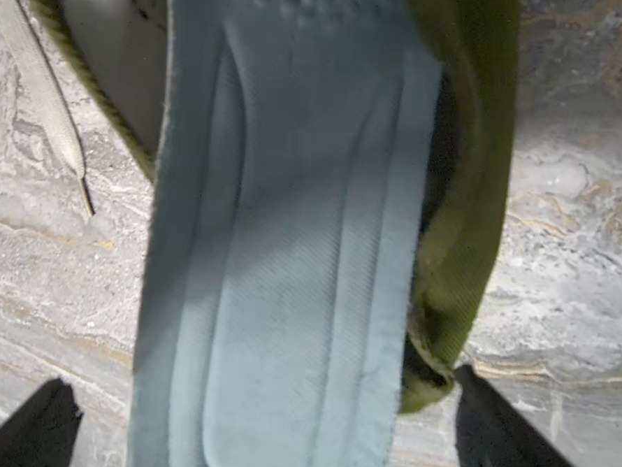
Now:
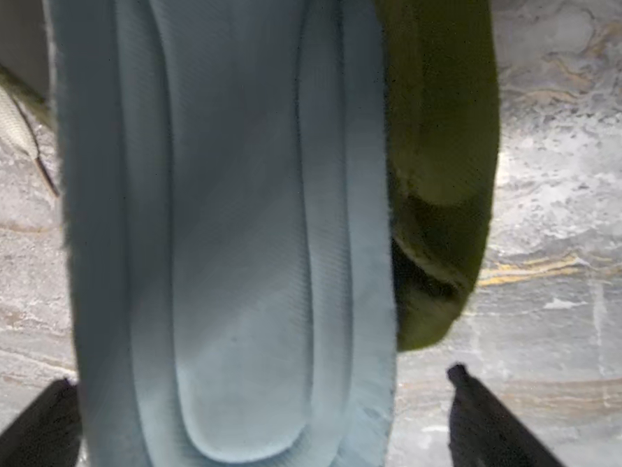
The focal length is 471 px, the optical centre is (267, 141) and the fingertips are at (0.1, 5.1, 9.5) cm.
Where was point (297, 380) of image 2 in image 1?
[304, 431]
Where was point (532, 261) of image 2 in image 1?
[505, 364]
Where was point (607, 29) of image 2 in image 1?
[598, 185]
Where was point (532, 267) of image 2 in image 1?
[504, 368]
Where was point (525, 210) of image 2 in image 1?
[506, 318]
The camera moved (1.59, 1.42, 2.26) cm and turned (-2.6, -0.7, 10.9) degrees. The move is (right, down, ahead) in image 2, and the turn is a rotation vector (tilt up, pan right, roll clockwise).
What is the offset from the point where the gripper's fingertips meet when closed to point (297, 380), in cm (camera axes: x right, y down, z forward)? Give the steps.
Same point in image 1: (304, 431)
Lens distortion: small
With the camera's turn undone = (304, 431) rotated by (2.6, 0.7, -10.9) degrees = (360, 391)
Disparity in x = 360 − 297 = 63 px
Pixels from centre = 360 − 267 = 93 px
Depth = (focal length × move right − pixels from centre × move ahead) / disparity = (471 × 1.59 − 93 × 2.26) / 63 = (748.89 − 210.18) / 63 = 538.71 / 63 = 8.6 cm
Right of the camera ≈ 0.5 cm
Down from the camera ≈ 4.1 cm
Offset = (right, down, depth) − fingertips = (0.5, 4.1, 8.6) − (0.1, 5.1, 9.5) = (0.4, -1.0, -0.9) cm
Would the fingertips close on that exact spot? maybe
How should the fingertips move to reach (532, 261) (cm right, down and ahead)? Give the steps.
Same point in image 1: (505, 364)
Lens distortion: small, but non-square pixels can throw off triangulation
Depth by eye ≈ 15.7 cm
Right of the camera ≈ 8.9 cm
Down from the camera ≈ 3.8 cm
Offset = (right, down, depth) − fingertips = (8.9, 3.8, 15.7) − (0.1, 5.1, 9.5) = (8.8, -1.3, 6.2) cm
Would the fingertips close on that exact spot? no
